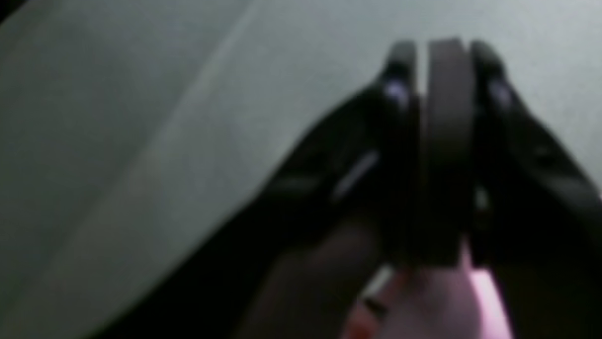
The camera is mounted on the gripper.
Query: Which is more close to camera, pixel (430, 19) or pixel (573, 297)?
Result: pixel (573, 297)
Query: depth of pixel (127, 185)
(in centimeters) Leave out the unit.
Result: 27.5
Query: Pixel (124, 226) is how far from the camera in centimeters? Leave out the unit.
Result: 26.8
Query: the depth at pixel (2, 238) in centimeters? Leave out the unit.
Result: 27.0
Query: I'd like to know the distance between pixel (2, 238) and pixel (127, 185). (in centimeters) Leave out the unit.
Result: 5.2
Query: Let me know the depth of pixel (556, 75). (in centimeters) Leave out the unit.
Result: 27.8
Query: What's the depth of pixel (9, 62) in this frame in centimeters? Leave out the unit.
Result: 30.2
